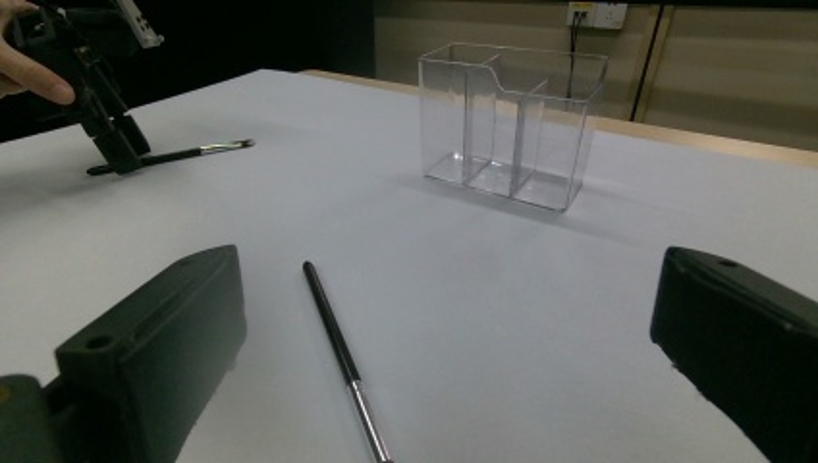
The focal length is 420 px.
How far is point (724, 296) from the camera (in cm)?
7.4
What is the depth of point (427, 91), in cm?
32.2
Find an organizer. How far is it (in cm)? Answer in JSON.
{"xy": [510, 99], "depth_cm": 29.1}
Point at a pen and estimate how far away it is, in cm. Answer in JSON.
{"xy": [325, 309], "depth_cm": 23.6}
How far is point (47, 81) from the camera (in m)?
0.309
